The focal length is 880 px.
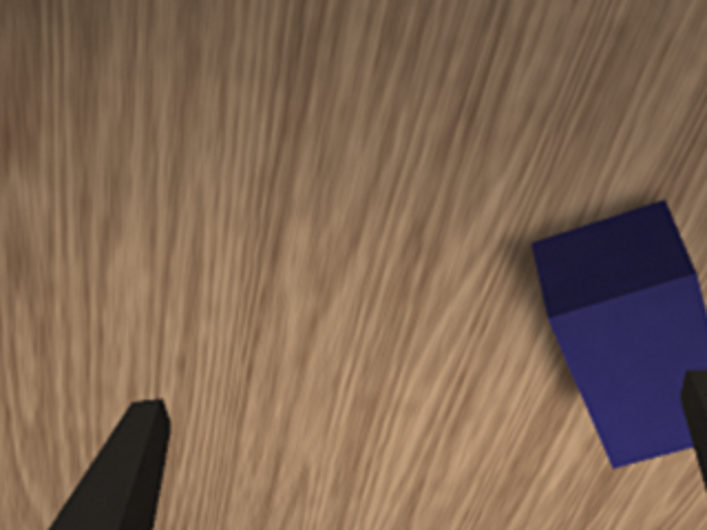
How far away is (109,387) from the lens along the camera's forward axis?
0.336 meters

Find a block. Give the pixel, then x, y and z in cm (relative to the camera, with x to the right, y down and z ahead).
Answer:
(628, 327), at (8.4, 1.9, 26.4)

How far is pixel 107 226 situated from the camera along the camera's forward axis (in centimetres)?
28.5

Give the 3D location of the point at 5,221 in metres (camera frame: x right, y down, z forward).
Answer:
(-0.107, -0.014, 0.284)

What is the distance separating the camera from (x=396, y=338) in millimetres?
318

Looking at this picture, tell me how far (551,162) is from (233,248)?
0.346 ft

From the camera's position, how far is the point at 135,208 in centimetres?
28.0

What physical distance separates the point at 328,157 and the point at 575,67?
3.05 inches

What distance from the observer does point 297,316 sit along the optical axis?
1.020ft

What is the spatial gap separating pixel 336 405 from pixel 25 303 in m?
0.117

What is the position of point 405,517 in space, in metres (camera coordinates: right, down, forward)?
(0.023, 0.112, 0.394)

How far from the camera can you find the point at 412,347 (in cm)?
32.1

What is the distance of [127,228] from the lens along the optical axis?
0.285 meters

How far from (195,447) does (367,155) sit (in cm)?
15.6

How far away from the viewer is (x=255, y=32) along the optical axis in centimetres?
23.9
